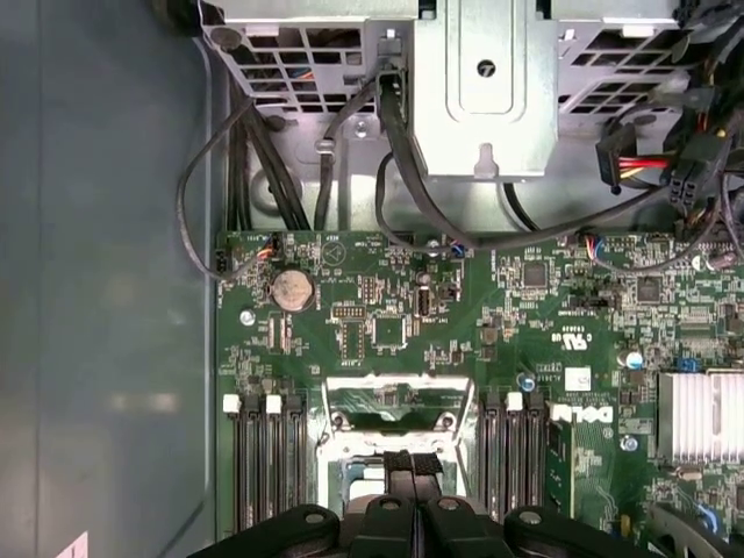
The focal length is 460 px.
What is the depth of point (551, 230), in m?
0.225
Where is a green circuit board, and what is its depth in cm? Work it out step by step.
Position in the image: (378, 340)
Opposite edges: (217, 382), (658, 389)
Size in pixels = √((658 − 217)² + (389 − 382)²) = 441 px
Real size ≈ 22.6 cm
Distance = focal length × real size / size in pixels = 460 × 22.6 / 441 = 23.6 cm
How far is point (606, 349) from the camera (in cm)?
23.3
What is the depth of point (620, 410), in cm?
23.3
